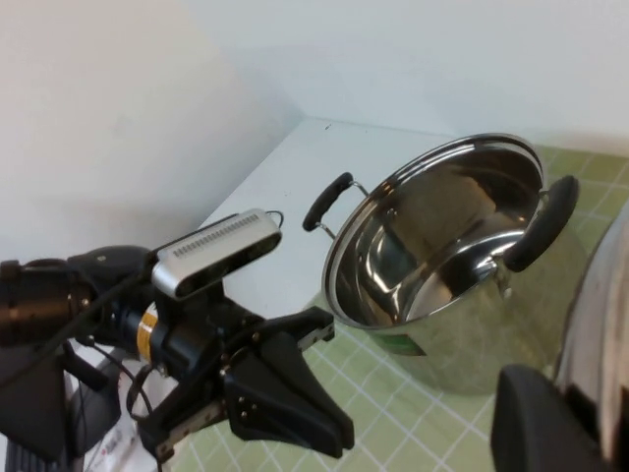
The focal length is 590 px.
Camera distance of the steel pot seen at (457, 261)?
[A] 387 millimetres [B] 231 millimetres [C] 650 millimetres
C
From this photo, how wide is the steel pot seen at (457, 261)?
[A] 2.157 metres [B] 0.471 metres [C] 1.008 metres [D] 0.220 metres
D
